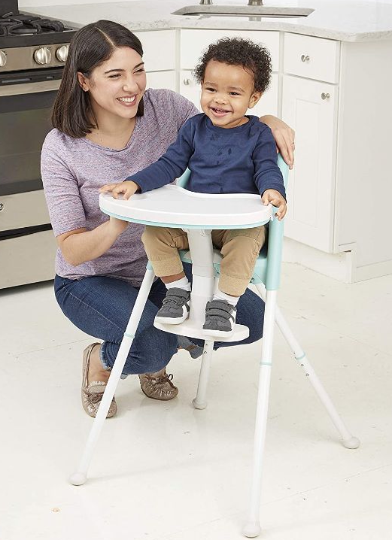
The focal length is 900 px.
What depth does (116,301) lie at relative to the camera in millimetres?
2206

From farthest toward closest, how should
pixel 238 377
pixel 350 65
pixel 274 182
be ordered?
1. pixel 350 65
2. pixel 238 377
3. pixel 274 182

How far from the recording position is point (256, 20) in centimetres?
334

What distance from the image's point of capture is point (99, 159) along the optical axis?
87.5 inches

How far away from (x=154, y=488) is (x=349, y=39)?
1.67 metres

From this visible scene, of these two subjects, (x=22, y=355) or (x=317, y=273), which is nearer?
(x=22, y=355)

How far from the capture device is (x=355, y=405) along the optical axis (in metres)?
2.44

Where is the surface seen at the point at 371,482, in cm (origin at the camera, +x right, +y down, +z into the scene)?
(40, 49, 207)

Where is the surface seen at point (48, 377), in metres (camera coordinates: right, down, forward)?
(-0.43, 0.31, 2.61)

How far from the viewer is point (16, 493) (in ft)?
6.71

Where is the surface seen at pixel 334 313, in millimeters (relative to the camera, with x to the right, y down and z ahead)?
(470, 147, 3070)

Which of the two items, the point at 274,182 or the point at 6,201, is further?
the point at 6,201

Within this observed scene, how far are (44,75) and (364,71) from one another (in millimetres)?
1098

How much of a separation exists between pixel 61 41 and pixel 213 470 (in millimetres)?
1634

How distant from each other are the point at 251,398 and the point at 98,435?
1.73ft

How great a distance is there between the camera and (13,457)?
2.19 m

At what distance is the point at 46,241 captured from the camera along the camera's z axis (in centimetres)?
326

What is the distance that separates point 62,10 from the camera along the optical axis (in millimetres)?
3675

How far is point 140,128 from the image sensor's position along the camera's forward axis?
230 cm

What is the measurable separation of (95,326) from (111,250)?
208mm

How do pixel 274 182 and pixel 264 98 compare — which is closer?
pixel 274 182

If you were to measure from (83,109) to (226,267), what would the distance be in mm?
583

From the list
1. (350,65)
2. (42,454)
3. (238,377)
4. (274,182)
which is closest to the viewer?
(274,182)
